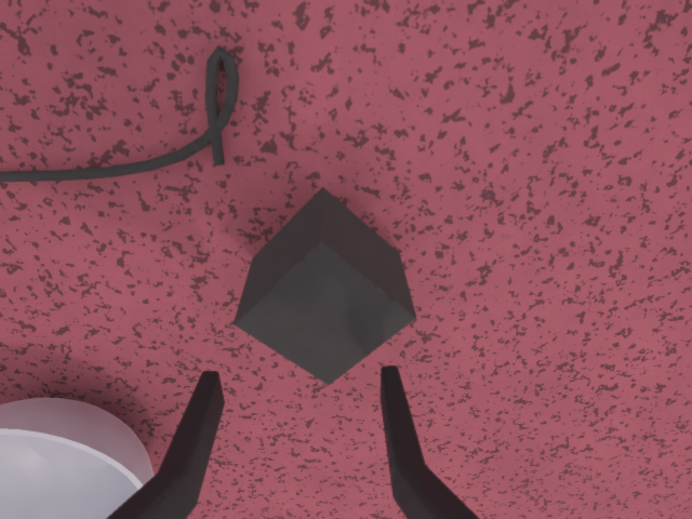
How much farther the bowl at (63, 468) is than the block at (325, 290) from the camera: 0.086 m.
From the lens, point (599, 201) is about 0.144 m away.
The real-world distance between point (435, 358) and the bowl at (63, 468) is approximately 0.176 m.
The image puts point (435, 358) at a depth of 0.178 m.
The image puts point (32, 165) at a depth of 0.132 m.
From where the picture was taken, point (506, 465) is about 0.218 m away.
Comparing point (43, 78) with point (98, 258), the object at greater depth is point (98, 258).
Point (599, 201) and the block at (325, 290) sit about 0.096 m from each other.
